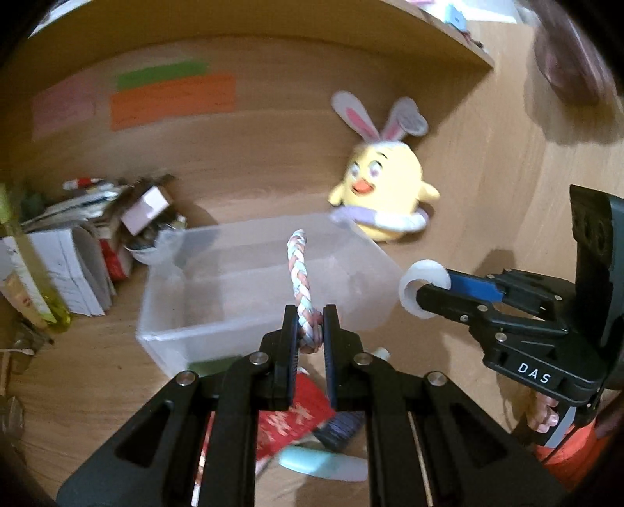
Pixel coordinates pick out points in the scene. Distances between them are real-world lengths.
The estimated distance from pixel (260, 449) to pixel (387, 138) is 46 centimeters.
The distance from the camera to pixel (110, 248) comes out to 24 centimeters.
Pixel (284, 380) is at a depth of 7 centimeters.
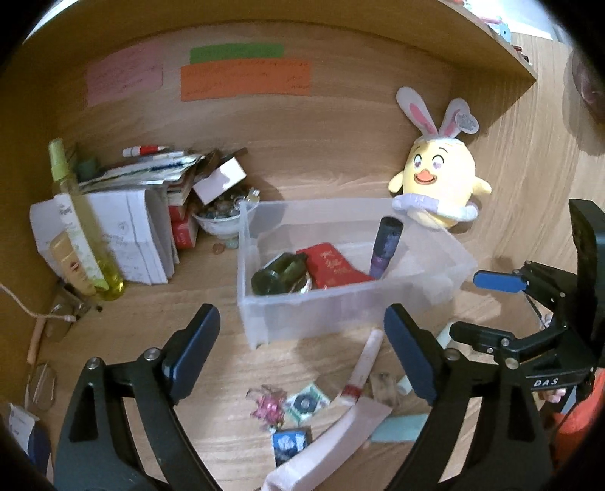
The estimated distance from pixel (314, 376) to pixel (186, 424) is 13 centimeters.
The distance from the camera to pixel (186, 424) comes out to 14 centimeters.
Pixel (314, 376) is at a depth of 19 centimeters.
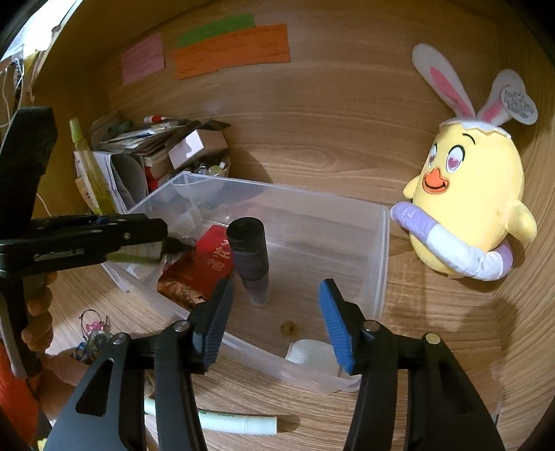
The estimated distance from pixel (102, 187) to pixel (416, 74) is 53 centimeters.
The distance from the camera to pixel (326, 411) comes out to 11 centimeters.
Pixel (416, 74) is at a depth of 19 centimeters.
